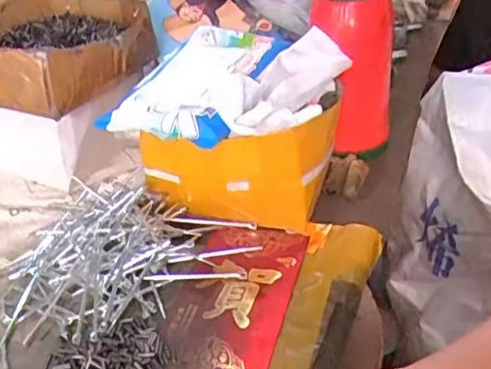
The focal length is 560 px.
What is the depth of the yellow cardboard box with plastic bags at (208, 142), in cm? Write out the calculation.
Edges: (95, 122), (337, 122)
Actual size ≈ 21.8 cm
Size in pixels = 337 - 95 = 242 px
Depth = focal length · actual size / size in pixels = 560 · 21.8 / 242 = 50.4 cm
